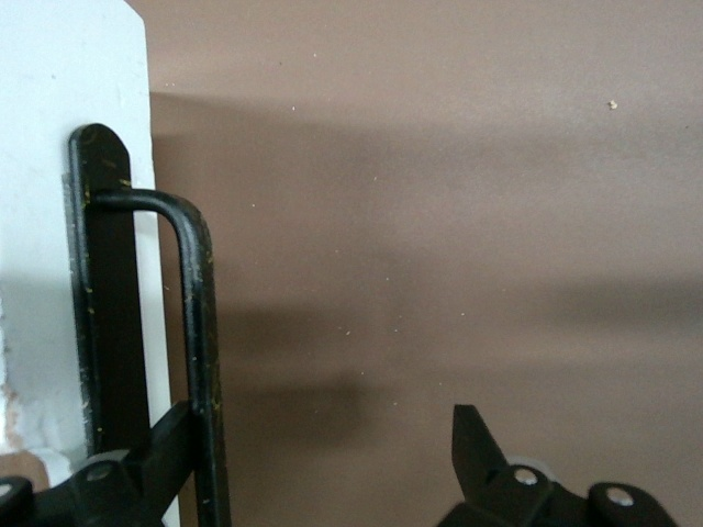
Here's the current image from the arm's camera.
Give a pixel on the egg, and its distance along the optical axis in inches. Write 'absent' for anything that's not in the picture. absent
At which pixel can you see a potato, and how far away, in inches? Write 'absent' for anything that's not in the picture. absent
